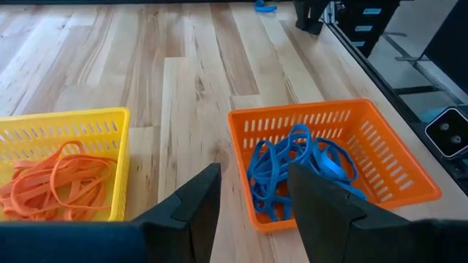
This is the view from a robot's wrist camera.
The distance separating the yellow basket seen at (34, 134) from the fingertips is 225 mm.
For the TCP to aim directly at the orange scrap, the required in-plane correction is 159 mm left and 53 mm down.
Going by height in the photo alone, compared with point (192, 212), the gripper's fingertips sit higher.
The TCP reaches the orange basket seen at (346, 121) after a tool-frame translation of 111 mm right, 21 mm down and 152 mm forward.
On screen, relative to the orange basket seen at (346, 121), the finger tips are lower.
